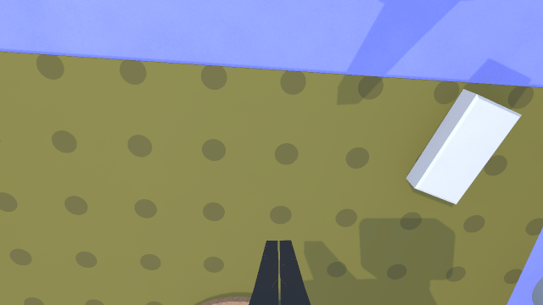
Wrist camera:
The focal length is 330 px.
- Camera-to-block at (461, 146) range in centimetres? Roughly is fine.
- around 17cm
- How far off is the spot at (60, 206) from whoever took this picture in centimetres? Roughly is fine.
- around 19cm
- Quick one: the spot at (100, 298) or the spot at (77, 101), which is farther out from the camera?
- the spot at (100, 298)
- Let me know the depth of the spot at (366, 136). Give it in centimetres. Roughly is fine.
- around 18cm
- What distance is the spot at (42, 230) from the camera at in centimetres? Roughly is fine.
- around 20cm
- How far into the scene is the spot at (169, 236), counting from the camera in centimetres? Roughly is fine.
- around 20cm
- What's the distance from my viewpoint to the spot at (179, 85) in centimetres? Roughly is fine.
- around 16cm
